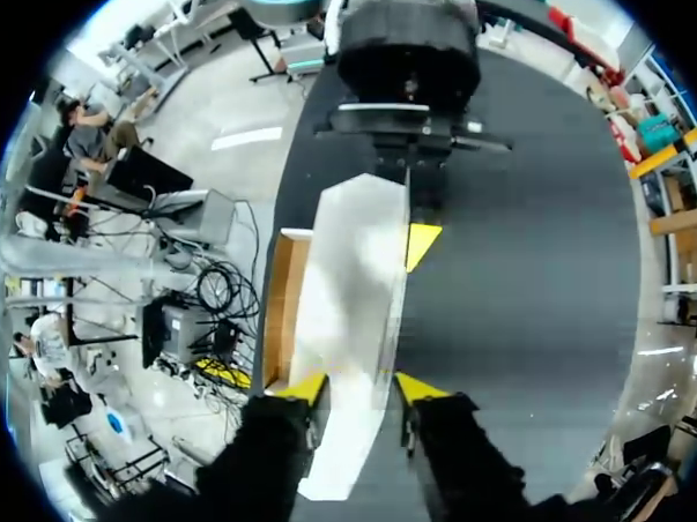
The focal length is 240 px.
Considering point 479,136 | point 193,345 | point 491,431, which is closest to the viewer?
point 479,136

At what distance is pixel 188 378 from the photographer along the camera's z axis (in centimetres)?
110.1

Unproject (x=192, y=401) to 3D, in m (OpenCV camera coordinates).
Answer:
(-1.037, 0.881, 1.136)

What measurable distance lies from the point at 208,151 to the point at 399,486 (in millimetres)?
1899

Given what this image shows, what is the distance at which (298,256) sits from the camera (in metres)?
0.303

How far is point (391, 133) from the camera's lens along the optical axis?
13.7 centimetres

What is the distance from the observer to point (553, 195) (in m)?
0.263

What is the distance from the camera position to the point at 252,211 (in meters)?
1.077

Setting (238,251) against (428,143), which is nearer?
(428,143)

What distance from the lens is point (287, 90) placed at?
1324 mm

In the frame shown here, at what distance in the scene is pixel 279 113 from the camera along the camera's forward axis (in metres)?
1.295

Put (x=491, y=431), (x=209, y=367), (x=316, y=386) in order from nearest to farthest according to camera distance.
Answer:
(x=316, y=386) < (x=491, y=431) < (x=209, y=367)

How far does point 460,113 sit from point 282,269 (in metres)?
0.247

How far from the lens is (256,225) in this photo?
3.483 ft

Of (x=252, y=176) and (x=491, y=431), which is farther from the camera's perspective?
(x=252, y=176)

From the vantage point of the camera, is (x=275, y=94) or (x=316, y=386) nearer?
(x=316, y=386)

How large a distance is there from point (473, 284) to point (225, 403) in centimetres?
141.7

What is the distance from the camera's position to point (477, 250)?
27.3 cm

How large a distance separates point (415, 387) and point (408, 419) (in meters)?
0.017

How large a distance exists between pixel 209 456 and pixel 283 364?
169.6 cm

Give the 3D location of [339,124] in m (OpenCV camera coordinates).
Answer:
(-0.007, -0.090, 0.140)

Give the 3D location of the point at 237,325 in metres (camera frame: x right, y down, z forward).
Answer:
(-0.516, 0.286, 1.007)

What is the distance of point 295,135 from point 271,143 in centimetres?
111.4
